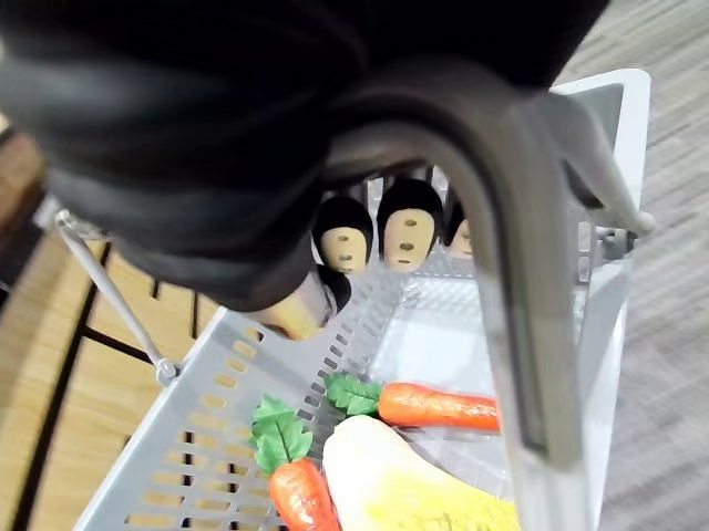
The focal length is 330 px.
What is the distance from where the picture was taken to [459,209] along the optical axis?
0.289 feet

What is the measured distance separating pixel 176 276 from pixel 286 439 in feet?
0.772

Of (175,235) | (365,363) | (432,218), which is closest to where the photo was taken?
(175,235)

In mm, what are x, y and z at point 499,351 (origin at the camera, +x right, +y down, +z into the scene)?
(31, 15, 68)

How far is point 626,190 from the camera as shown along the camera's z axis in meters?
0.104

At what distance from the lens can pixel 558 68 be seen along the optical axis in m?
0.055

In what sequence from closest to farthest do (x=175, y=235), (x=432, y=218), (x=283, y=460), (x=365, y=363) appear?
(x=175, y=235) < (x=432, y=218) < (x=283, y=460) < (x=365, y=363)

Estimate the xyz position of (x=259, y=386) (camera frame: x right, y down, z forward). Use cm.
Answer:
(-6.9, 8.7, 26.8)

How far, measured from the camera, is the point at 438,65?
0.173 feet

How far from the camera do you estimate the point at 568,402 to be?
0.067 metres

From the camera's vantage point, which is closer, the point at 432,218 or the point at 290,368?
the point at 432,218

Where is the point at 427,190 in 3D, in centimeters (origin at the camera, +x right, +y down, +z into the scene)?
(2.1, -2.3, 8.7)

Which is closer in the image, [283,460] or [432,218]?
[432,218]

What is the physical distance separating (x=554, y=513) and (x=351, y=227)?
0.271 ft

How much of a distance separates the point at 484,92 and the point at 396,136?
0.61 inches

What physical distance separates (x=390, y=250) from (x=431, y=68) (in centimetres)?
5.3

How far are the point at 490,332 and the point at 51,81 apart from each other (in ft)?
0.269

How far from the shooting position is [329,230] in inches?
3.64

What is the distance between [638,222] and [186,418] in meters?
0.265

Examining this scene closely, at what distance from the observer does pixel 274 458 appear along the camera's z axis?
26.1 centimetres

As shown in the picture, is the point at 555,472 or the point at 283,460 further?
the point at 283,460

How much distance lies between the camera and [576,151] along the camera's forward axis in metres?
0.074

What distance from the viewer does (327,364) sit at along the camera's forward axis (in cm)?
32.4
